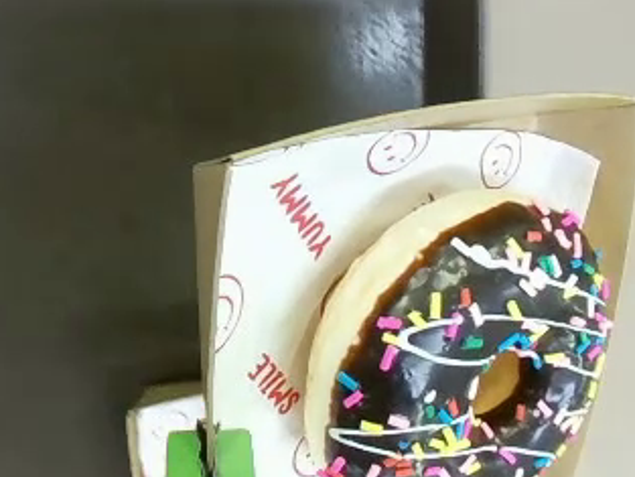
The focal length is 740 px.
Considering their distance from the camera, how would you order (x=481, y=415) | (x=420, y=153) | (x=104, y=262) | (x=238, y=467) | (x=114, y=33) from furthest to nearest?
(x=104, y=262), (x=114, y=33), (x=481, y=415), (x=420, y=153), (x=238, y=467)

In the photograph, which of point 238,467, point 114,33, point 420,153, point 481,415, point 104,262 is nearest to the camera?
point 238,467

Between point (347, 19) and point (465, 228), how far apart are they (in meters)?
0.170

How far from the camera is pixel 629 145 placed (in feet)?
0.619

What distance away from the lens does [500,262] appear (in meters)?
0.155

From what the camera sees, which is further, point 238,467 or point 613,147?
point 613,147

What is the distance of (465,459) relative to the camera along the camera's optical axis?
168 millimetres

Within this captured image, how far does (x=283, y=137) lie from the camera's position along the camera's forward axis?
0.307m

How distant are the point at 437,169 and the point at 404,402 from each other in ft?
0.162

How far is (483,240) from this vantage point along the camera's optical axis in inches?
6.02

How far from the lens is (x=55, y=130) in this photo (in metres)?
0.284

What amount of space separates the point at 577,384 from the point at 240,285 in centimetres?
9.6

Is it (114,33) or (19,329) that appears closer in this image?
(114,33)

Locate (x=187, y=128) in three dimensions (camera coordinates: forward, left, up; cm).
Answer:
(29.7, 5.3, 4.5)

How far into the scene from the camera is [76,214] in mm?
298

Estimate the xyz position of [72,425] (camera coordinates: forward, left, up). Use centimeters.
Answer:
(33.2, 11.7, -9.1)

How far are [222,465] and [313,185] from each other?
2.12 inches

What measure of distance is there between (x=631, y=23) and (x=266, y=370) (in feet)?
0.914

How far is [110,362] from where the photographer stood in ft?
1.066

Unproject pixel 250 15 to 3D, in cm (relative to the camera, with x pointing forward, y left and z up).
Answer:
(28.7, 2.5, 9.0)

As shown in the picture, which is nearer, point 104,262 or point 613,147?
point 613,147

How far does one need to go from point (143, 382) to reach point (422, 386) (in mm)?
210

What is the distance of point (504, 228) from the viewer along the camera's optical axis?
0.156 m
